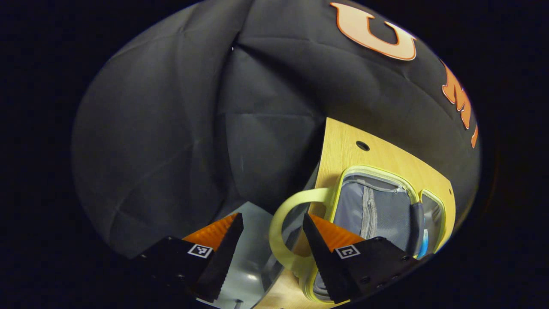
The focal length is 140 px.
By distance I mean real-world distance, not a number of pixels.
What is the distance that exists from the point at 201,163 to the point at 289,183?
1.769 ft

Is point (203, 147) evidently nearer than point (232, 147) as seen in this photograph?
Yes

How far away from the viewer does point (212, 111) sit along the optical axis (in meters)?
0.437

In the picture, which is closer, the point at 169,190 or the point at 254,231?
the point at 169,190

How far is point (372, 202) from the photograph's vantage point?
203 millimetres

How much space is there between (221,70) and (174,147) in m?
0.330

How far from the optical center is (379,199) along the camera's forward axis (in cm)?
20.7

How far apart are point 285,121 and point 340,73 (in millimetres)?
321

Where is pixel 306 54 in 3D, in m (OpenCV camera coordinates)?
(0.109, -0.396, 0.334)

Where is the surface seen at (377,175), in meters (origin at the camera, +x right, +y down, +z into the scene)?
(0.219, 0.045, 0.228)

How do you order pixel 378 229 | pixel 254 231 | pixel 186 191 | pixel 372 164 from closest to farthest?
1. pixel 378 229
2. pixel 372 164
3. pixel 186 191
4. pixel 254 231

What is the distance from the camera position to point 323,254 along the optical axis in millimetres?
68

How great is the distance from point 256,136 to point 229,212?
63.6 cm

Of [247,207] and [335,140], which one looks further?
[247,207]

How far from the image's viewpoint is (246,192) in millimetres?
891

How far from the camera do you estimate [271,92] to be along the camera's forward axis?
1.564 ft

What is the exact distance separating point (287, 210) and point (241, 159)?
1.822 feet

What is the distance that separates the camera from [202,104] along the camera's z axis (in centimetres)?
37.5

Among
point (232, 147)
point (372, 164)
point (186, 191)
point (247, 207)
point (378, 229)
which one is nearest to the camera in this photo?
point (378, 229)

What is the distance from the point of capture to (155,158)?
291 mm

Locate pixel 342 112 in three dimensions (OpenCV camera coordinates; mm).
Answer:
(281, -208, 489)

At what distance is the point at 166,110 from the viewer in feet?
0.870

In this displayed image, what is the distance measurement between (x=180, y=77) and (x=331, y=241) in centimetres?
46.8
